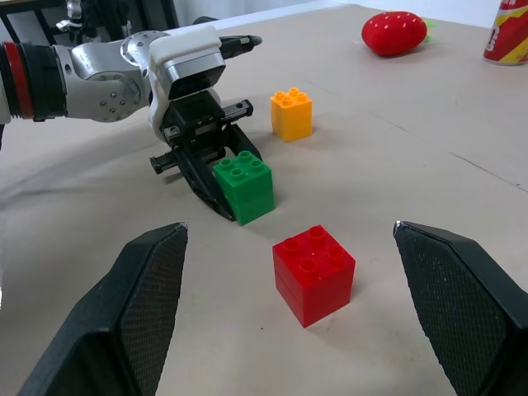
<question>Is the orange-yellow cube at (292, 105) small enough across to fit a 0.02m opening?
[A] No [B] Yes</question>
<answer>[A]</answer>
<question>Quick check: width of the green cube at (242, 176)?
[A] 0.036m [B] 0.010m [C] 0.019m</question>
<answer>[A]</answer>
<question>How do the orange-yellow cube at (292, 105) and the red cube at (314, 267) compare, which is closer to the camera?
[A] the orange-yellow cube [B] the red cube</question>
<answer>[B]</answer>
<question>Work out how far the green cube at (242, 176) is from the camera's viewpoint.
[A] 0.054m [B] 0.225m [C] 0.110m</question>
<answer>[B]</answer>
